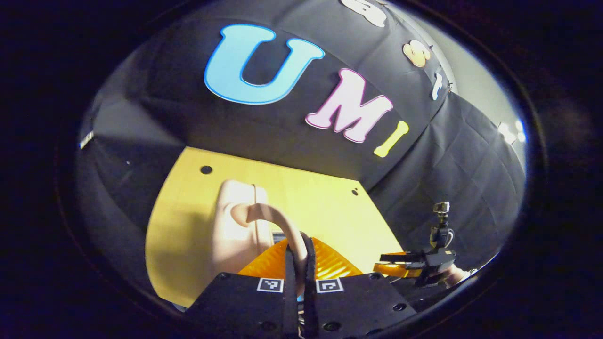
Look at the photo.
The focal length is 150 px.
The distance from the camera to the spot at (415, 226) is 36 inches.
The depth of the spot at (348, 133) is 26 inches.
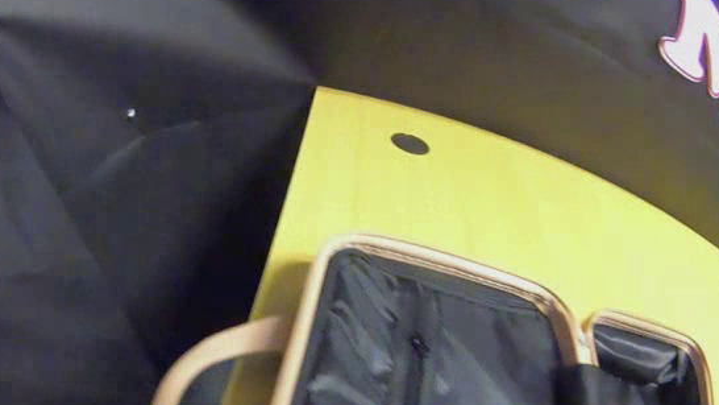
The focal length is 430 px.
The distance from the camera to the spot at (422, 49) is 22 inches.
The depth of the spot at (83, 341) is 17 inches.
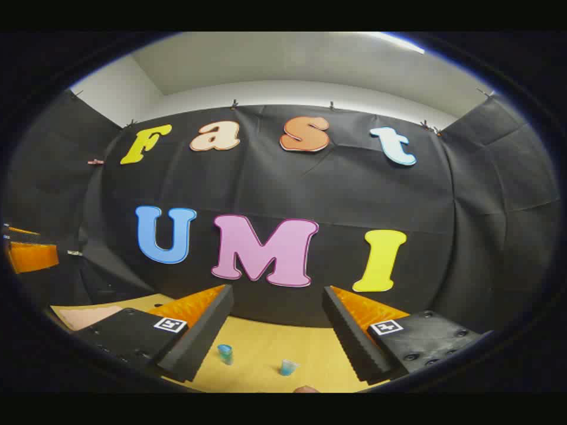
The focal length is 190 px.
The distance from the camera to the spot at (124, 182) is 25 inches.
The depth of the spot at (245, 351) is 20 inches.
